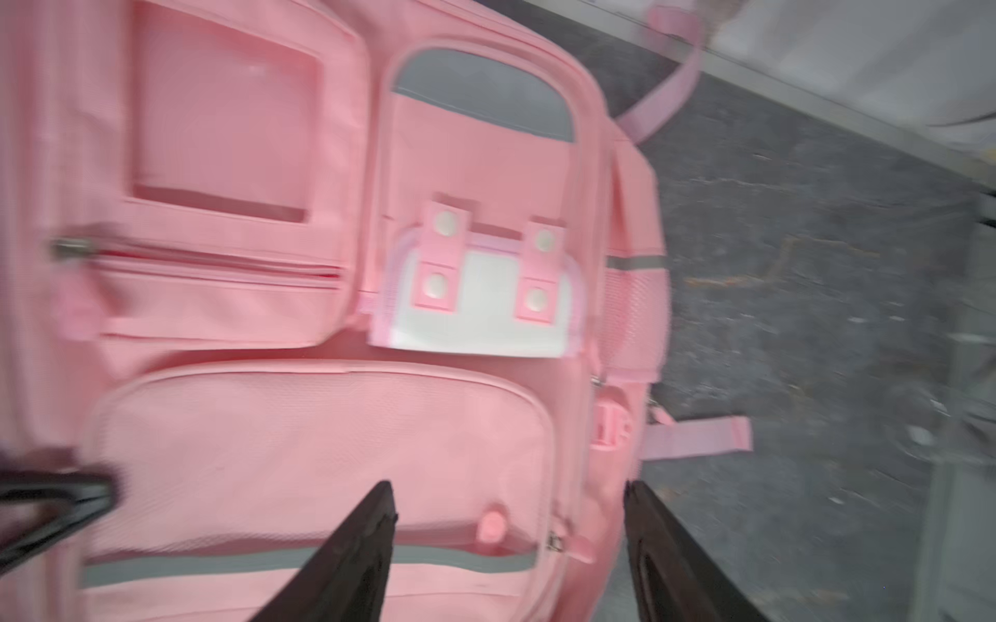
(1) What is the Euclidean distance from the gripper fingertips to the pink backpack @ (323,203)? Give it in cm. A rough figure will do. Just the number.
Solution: 15
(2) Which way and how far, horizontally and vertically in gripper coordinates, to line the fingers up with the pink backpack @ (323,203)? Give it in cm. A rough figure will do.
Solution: left 9, up 5
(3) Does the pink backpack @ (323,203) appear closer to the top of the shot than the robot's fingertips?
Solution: yes
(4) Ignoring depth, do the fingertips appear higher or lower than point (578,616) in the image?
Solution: higher
